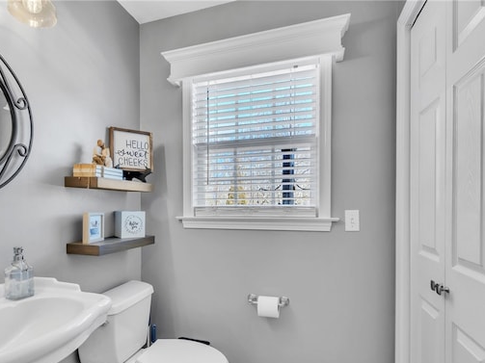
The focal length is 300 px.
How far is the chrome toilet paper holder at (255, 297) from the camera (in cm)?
176.4
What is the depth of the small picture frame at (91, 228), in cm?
155.4
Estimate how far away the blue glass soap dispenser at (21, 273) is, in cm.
117.3
